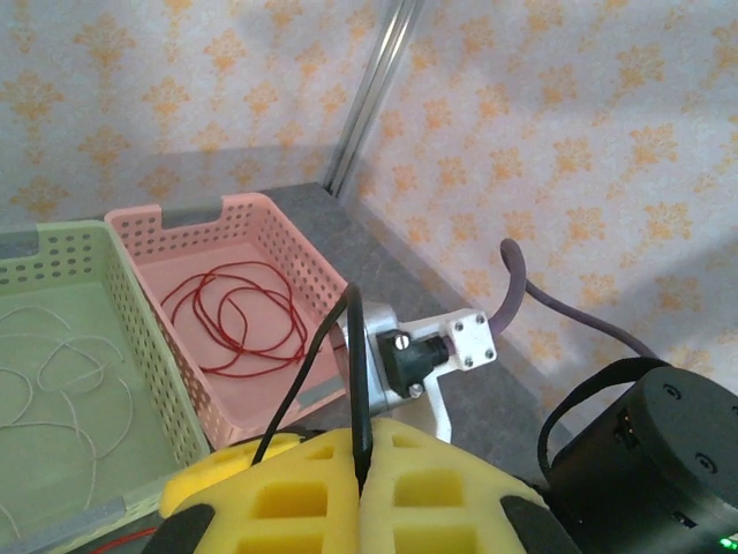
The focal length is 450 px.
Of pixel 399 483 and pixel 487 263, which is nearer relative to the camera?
pixel 399 483

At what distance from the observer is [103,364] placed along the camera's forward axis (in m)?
0.449

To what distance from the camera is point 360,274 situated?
2.333 feet

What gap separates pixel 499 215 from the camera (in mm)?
698

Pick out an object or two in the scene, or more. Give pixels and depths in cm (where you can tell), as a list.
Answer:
- pink basket (236, 294): 58.1 cm
- black cable (355, 369)

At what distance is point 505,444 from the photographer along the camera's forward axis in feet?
1.893

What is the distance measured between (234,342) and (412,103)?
48.4 centimetres

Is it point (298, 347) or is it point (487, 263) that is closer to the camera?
point (298, 347)

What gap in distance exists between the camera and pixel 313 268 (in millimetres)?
582

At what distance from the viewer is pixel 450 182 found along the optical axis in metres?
0.741

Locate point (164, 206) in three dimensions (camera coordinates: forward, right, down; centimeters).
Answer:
(53.0, -23.4, -8.5)

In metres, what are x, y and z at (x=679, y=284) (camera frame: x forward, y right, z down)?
(0.562, 0.396, 0.008)

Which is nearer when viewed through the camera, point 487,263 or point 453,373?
point 453,373

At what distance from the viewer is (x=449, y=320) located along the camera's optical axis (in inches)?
6.59

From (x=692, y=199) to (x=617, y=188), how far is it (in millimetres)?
82

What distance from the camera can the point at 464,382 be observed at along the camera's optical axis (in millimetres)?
628

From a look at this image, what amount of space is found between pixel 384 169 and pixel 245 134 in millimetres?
261

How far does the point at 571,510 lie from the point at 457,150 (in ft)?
2.056
